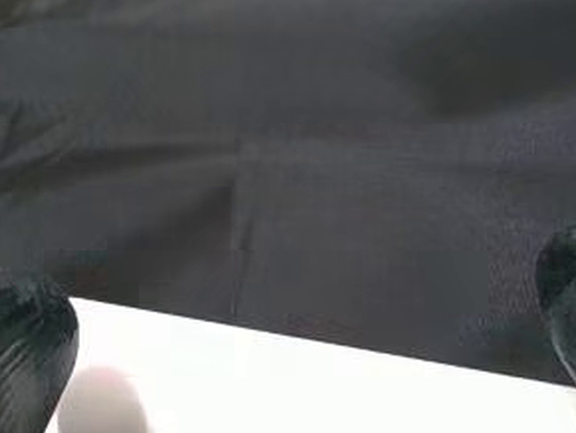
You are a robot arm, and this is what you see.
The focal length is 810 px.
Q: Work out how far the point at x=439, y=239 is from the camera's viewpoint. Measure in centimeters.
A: The depth is 17.6 centimeters.
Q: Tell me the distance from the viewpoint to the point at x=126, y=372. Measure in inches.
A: That's 4.9 inches.
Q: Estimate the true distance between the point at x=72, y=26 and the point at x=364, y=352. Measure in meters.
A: Best guess: 0.175 meters.
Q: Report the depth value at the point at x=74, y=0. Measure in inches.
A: Somewhere near 10.8 inches.
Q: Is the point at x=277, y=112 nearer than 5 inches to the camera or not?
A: no
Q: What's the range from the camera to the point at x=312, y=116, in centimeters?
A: That's 21.4 centimeters.
